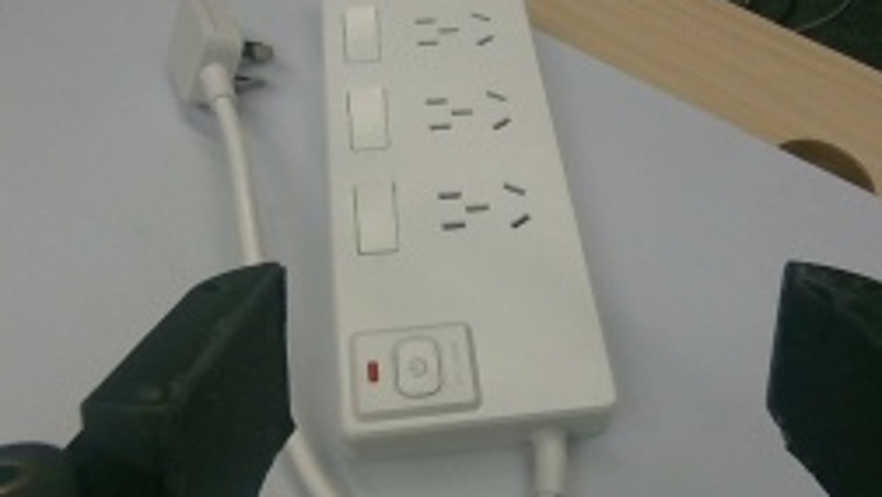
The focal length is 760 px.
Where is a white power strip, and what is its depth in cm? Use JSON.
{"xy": [474, 365], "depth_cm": 23.5}
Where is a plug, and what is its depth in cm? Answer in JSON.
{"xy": [208, 47], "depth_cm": 28.7}
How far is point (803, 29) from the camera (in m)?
1.272
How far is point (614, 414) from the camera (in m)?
0.255
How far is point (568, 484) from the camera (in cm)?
24.2
